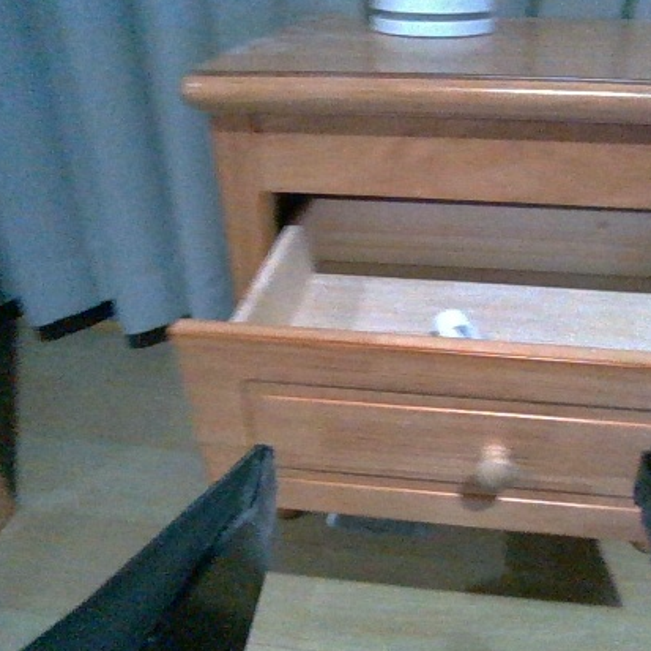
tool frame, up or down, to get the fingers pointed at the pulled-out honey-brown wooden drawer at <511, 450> down
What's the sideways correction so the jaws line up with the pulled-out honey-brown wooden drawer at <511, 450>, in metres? right by 0.062
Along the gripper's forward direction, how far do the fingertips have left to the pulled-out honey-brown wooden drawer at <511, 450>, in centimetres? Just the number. 21.7
